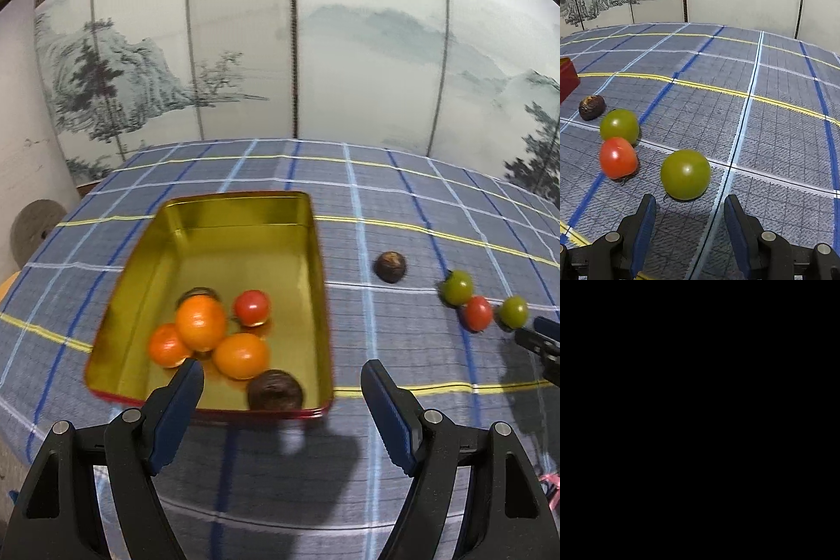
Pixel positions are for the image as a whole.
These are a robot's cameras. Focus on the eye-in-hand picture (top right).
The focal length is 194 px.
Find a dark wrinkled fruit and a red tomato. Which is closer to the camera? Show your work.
Dark wrinkled fruit: at (592, 107), depth ≈ 20.8 cm
Red tomato: at (618, 158), depth ≈ 14.3 cm
Compare the depths: 14.3 < 20.8
Answer: red tomato
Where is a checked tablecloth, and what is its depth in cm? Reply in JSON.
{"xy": [785, 124], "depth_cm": 19.4}
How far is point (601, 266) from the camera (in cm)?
5.5
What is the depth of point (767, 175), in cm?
15.6
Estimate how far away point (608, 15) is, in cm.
102.3
